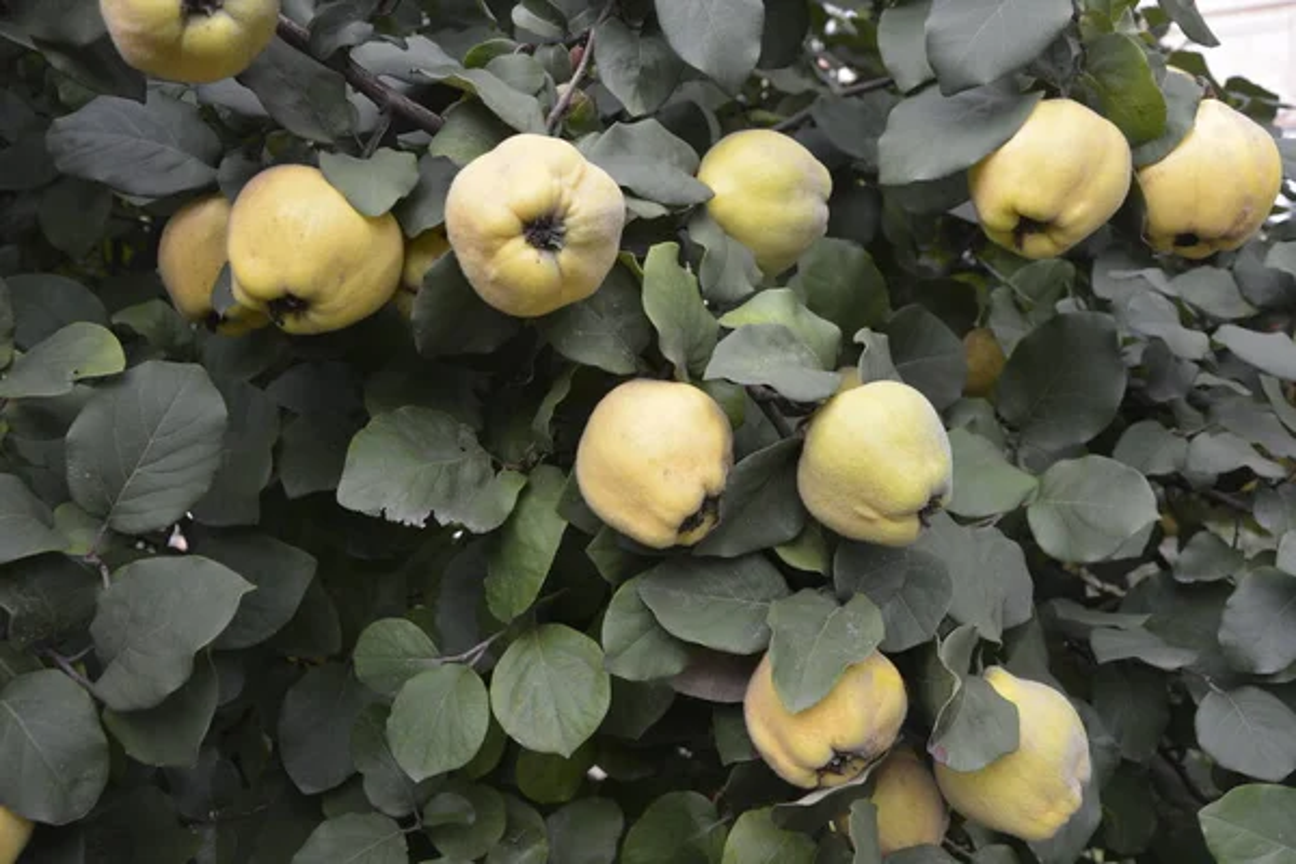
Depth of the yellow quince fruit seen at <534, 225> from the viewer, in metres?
About 0.837 m.

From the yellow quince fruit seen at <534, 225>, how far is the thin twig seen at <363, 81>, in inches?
About 6.0 in.

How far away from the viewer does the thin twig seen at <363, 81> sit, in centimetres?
About 92.9 cm.

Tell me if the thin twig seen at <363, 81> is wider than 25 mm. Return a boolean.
False

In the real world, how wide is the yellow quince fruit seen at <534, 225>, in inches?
About 3.1 in.

